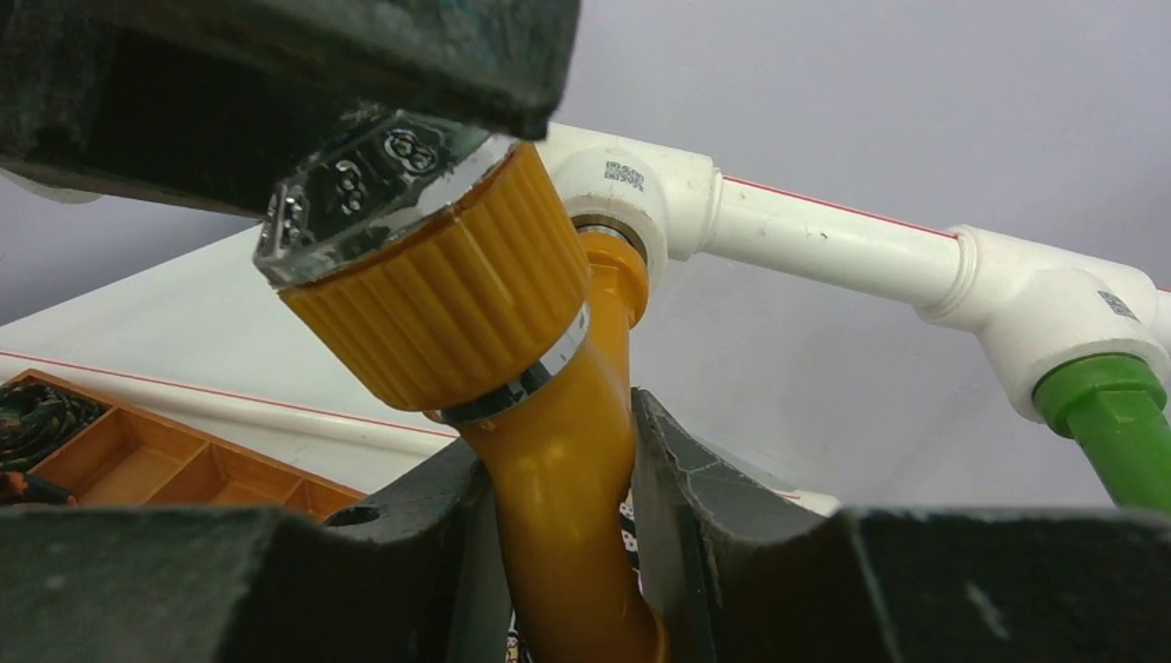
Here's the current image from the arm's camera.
what length is the pipe at column 786, row 234
I need it in cm. 7.9 centimetres
How far away from the viewer does the pipe at column 786, row 234 sit, in cm? 18.5 centimetres
How much jaw opening does the pipe at column 786, row 234 require, in cm? 2.4 centimetres
What's the as-the-crow-flies distance from the white T-fitting at column 1055, row 307 to the orange-yellow faucet at column 474, row 304, in cm? 18.4 centimetres
Camera distance of the orange-yellow faucet at column 474, row 304, in cm? 7.3 centimetres
